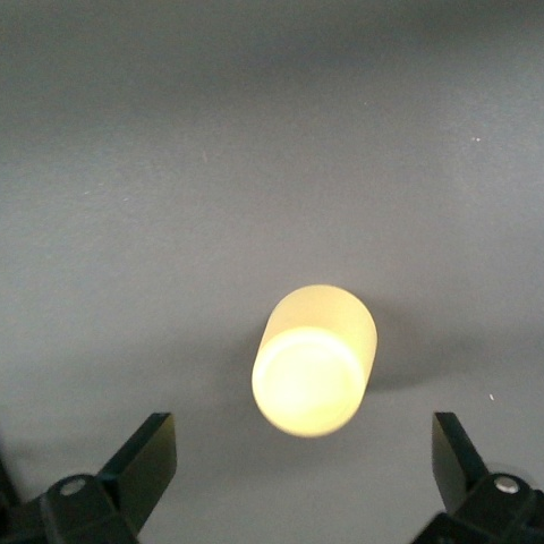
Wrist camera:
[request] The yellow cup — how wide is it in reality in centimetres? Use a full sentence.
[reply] The yellow cup is roughly 5.7 cm across.
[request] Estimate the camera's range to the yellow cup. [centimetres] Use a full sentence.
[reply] The yellow cup has a depth from the camera of 21.3 cm.
